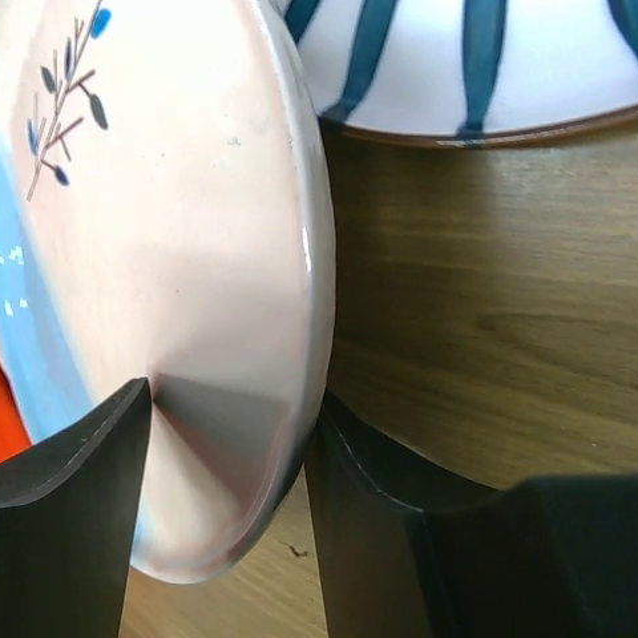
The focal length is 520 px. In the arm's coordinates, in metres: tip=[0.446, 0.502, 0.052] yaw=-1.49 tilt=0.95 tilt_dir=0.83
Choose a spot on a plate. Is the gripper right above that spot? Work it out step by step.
Plate: at (144, 231)
Where the gripper would land: (222, 390)
Error right in the image ≈ -0.019 m
Error up in the image ≈ 0.045 m
Image right, in the arm's axes = (cos(yaw), sin(yaw)) = (cos(-1.49), sin(-1.49)) = (0.081, -0.997)
Image up, in the arm's axes = (-sin(yaw), cos(yaw)) = (0.997, 0.081)
Move = error right × image right + error up × image up = -0.019 × (0.081, -0.997) + 0.045 × (0.997, 0.081) = (0.043, 0.023) m
New position = tip + move = (0.446, 0.502) + (0.043, 0.023) = (0.489, 0.525) m
Distance to move = √(0.043² + 0.023²) = 0.049 m
Lined up (within 0.02 m)? 0.049 ≥ 0.02, so no
